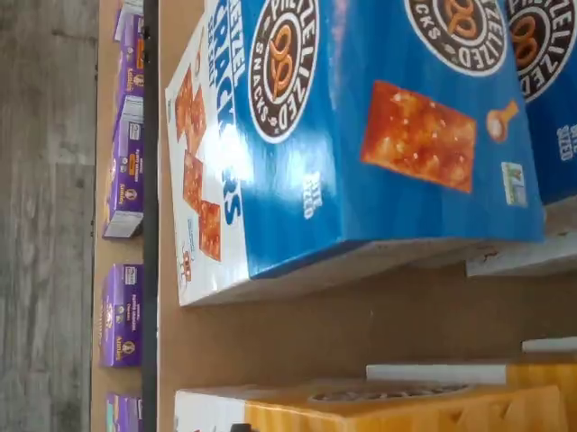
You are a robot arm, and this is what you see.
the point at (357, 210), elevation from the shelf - 8.3 inches
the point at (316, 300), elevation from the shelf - 0.0 inches
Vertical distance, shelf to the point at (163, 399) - 0.0 inches
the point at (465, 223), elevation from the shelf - 8.5 inches
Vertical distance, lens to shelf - 13.1 inches
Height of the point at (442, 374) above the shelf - 3.3 inches
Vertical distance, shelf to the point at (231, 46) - 5.3 inches
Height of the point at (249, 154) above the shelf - 5.7 inches
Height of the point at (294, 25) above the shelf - 7.4 inches
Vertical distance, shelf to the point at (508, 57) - 8.5 inches
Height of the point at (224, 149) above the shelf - 4.6 inches
